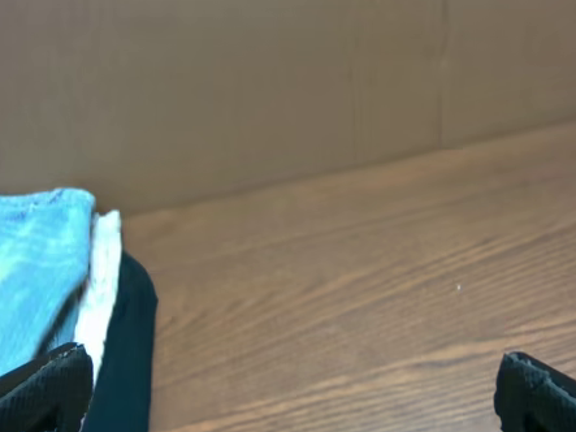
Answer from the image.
(1) How far forward until the jaws are level with the black garment at (116, 424)? (Unit: mm) Number only.
Solution: 128
(2) Where do I need to move, side to side and up and down, to be pointing at the black garment at (116, 424)? (Unit: mm)
Solution: 126 left and 185 down
